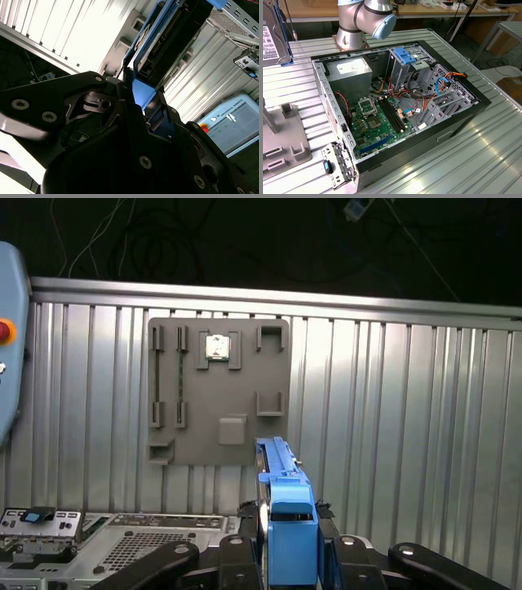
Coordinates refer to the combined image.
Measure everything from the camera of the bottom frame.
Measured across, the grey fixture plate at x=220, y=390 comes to 21 centimetres.
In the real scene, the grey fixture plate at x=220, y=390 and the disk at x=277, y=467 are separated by 31 centimetres, point to point.
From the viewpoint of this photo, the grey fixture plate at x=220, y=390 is 47 centimetres away.
